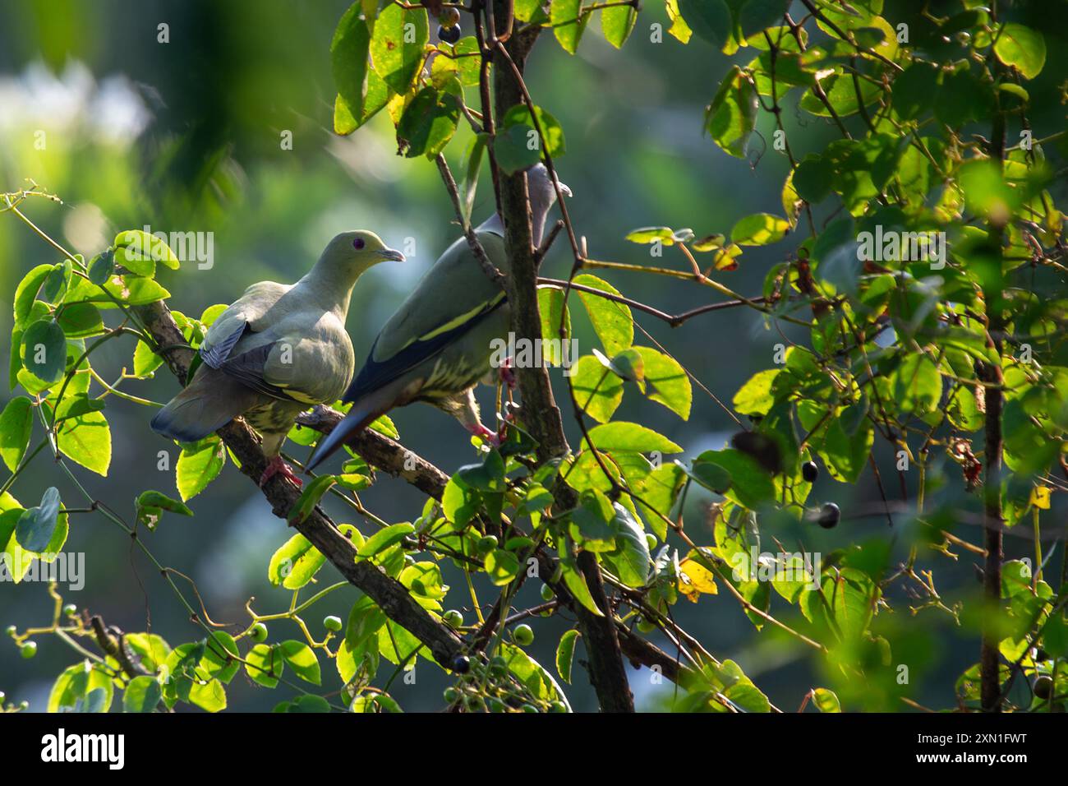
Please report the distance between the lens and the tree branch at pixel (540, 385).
36.1 in or so.
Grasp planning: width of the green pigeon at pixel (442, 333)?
I'd put it at 4.1 in.
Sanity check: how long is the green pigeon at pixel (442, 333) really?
Roughly 12.0 in at its longest.
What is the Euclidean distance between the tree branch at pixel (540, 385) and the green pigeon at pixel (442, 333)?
The distance is about 13.8 in.
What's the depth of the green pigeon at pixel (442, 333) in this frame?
Maybe 49.5 in.
